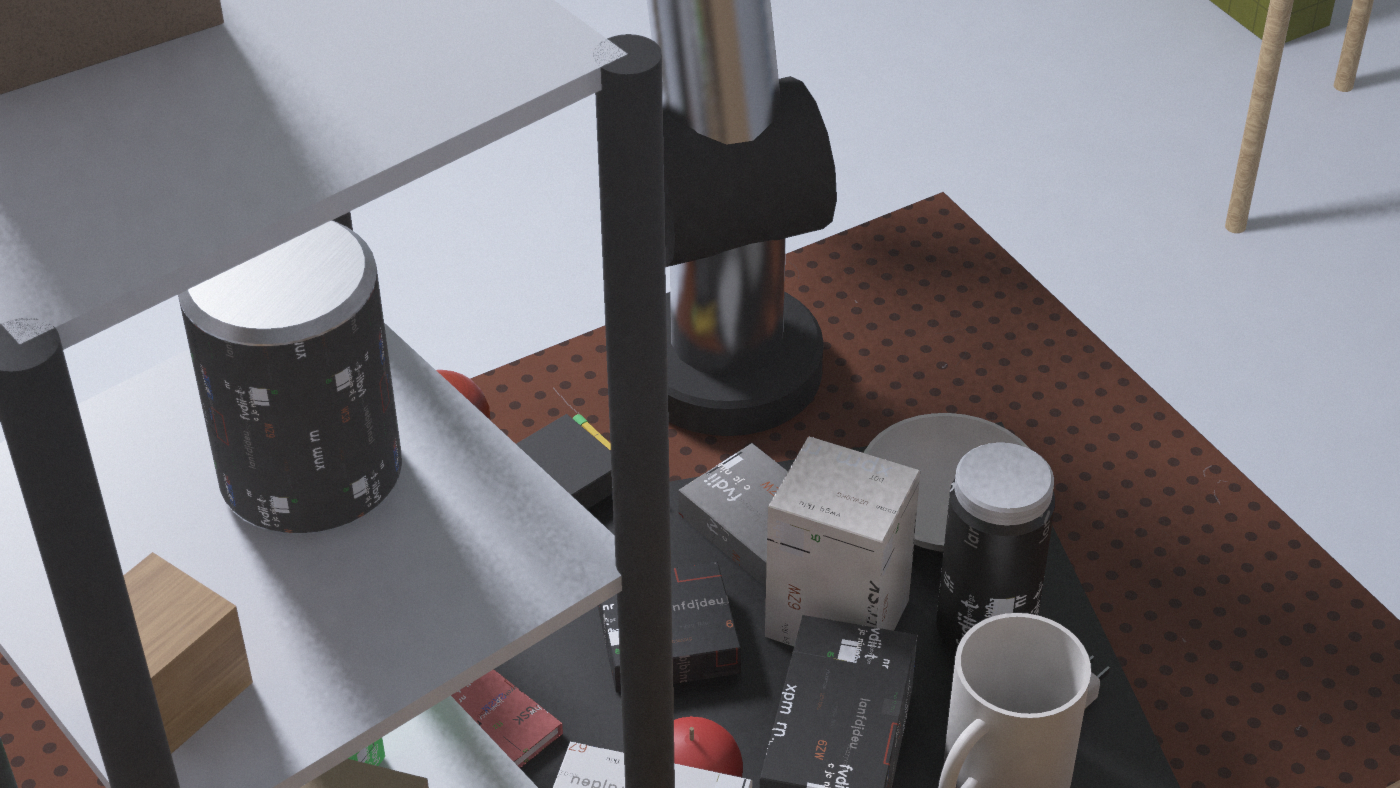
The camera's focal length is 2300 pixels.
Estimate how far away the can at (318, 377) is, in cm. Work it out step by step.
True size ≈ 7.2 cm
Edge pixels: (201, 403), (389, 362)
Apparent size = √((389 - 201)² + (403 - 362)²) = 192 px
Depth = focal length · true size / apparent size = 2300 · 7.2 / 192 = 86.2 cm
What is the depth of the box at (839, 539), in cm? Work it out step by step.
True size ≈ 10.9 cm
Edge pixels: (832, 619), (848, 448)
Apparent size = √((848 - 832)² + (619 - 448)²) = 172 px
Depth = focal length · true size / apparent size = 2300 · 10.9 / 172 = 145.8 cm
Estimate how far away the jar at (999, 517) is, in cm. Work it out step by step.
True size ≈ 11.3 cm
Edge pixels: (989, 617), (1008, 443)
Apparent size = √((1008 - 989)² + (617 - 443)²) = 175 px
Depth = focal length · true size / apparent size = 2300 · 11.3 / 175 = 148.5 cm
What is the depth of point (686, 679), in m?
1.479
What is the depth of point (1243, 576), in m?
1.546
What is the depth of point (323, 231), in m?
0.872
